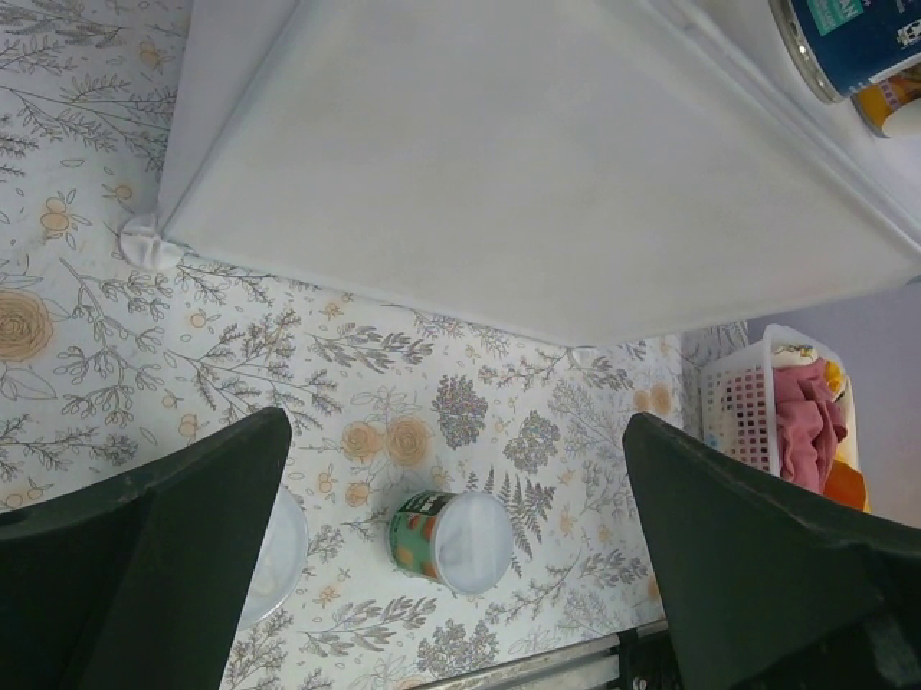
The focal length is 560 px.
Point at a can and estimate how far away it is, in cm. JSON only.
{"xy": [449, 539], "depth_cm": 37.2}
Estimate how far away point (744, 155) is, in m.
0.233
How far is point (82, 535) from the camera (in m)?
0.071
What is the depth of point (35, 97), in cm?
32.3
